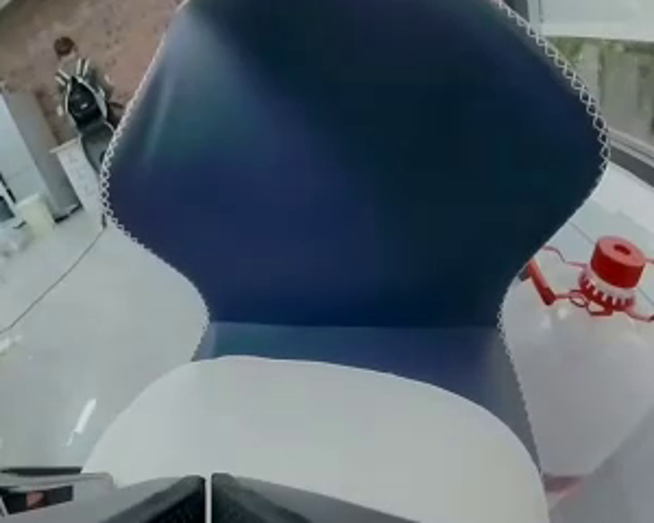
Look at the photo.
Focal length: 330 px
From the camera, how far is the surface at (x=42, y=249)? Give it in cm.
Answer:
223 cm
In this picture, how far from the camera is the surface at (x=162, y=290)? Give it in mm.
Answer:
1364 mm
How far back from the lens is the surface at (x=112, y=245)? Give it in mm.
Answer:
1940 mm
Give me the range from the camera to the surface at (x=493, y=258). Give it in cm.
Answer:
33 cm
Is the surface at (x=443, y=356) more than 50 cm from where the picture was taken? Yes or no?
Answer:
no
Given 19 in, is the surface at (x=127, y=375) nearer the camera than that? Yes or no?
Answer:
no
